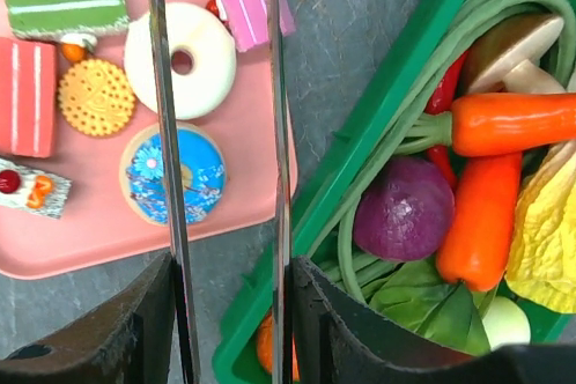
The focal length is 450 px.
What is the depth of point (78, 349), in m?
0.07
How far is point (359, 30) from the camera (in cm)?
33.0
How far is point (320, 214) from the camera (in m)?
0.28
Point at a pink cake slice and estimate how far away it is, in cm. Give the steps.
Position in the image: (24, 64)
Endpoints: (24, 41), (24, 155)
Span in the image = 155 − 41 = 114 px
Real span ≈ 6.4 cm
Distance from the camera = focal length × real span ÷ span in the image = 450 × 6.4 ÷ 114 = 25.3 cm
